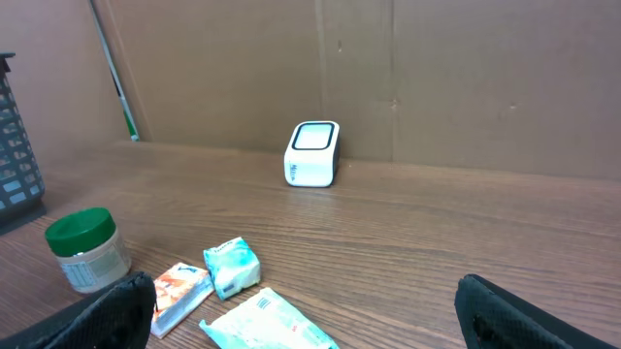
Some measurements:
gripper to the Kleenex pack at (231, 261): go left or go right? left
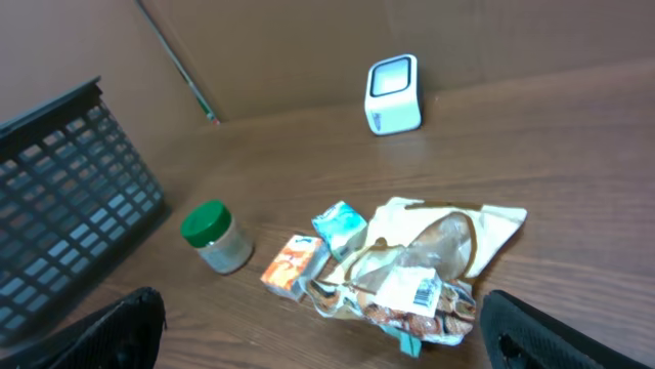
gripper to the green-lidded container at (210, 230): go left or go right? left
